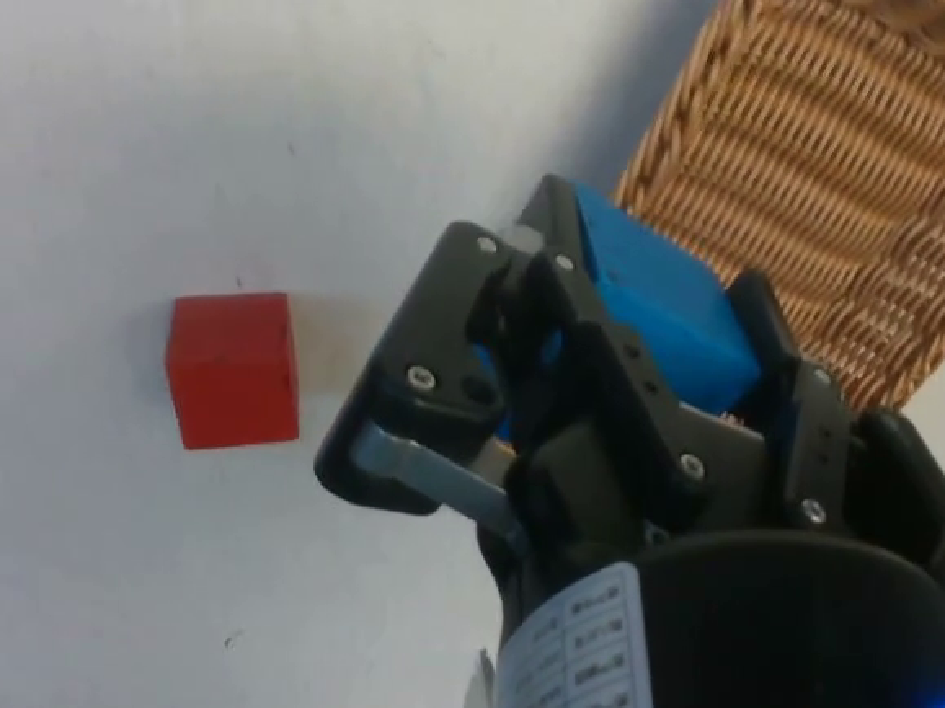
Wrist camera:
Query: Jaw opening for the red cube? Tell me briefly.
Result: roughly 0.050 m
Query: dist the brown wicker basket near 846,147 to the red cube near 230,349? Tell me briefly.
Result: Around 0.280 m, point to point.
